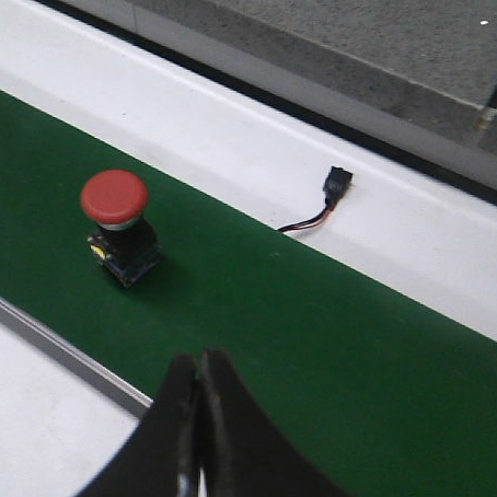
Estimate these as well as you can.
lens-to-red button at <114, 196> distance: 12 in
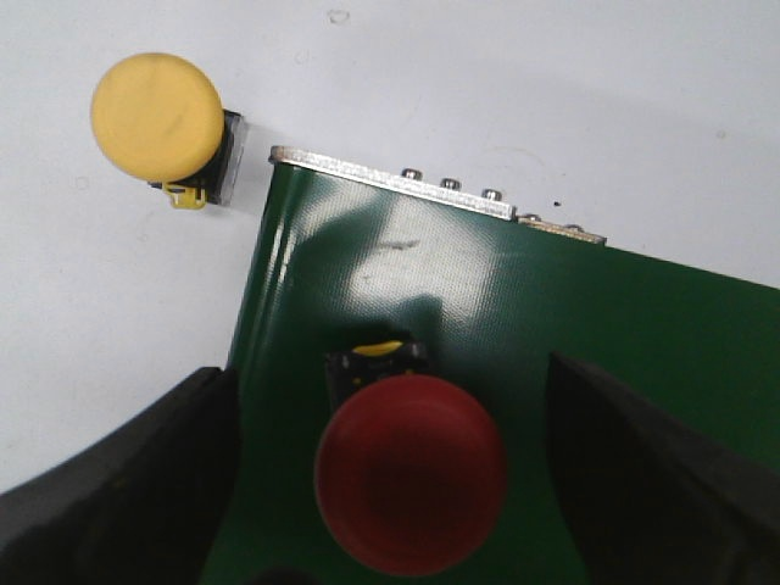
lens-to-red button at <410, 468> distance: 5 in
